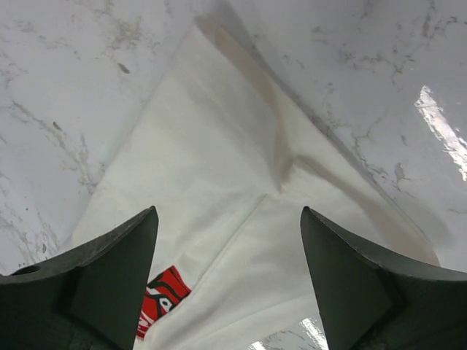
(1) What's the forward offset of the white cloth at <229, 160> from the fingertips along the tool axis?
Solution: 0.079 metres.
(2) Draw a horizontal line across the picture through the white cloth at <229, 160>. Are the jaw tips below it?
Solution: Yes.
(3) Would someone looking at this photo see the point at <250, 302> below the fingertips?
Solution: Yes.
